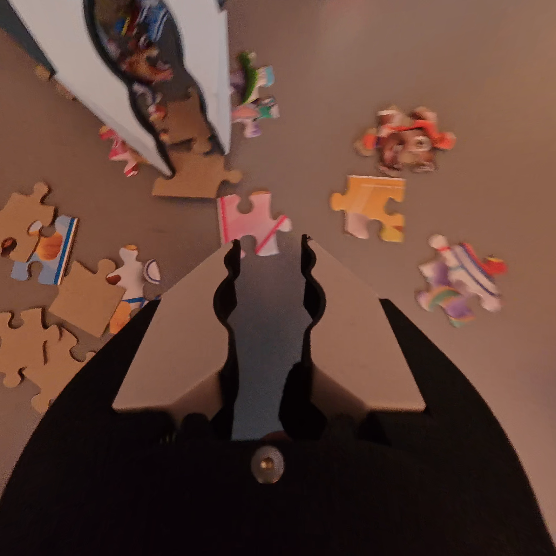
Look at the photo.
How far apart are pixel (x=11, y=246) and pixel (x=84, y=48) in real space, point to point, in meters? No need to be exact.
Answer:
0.13 m
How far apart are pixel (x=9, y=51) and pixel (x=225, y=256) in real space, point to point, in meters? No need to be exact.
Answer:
0.24 m
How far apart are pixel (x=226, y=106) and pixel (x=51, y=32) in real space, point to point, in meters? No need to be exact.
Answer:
0.07 m
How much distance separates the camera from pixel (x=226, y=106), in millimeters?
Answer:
147 mm
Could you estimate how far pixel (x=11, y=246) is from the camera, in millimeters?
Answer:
174 mm
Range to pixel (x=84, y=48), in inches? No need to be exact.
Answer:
4 in
